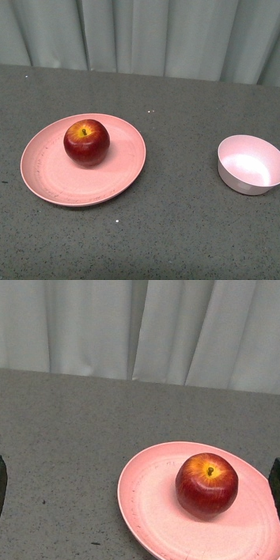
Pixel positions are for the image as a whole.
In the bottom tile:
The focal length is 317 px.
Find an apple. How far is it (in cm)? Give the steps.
Location: (207, 485)
Edge pixels: (183, 507), (228, 463)
Span in the image = √((228 - 183)² + (507 - 463)²) = 63 px
Actual span ≈ 8.2 cm
Depth = focal length · actual span / span in the image = 317 · 8.2 / 63 = 41.3 cm
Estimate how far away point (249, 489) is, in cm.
46.0
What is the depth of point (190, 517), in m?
0.422
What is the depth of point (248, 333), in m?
0.670
